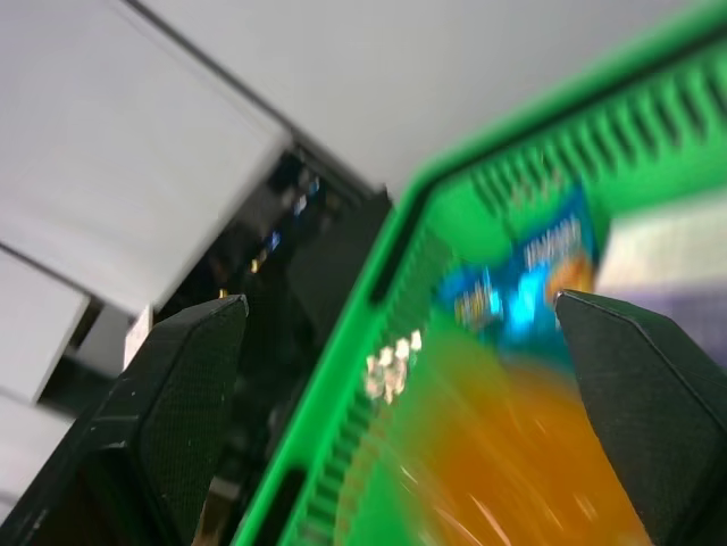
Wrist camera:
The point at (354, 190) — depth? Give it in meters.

1.037

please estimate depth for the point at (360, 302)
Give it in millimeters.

350

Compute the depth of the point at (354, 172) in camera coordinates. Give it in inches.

39.1

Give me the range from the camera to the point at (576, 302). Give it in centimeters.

9.6

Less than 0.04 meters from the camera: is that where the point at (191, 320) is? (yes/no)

No

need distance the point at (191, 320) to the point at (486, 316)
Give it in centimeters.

27.8

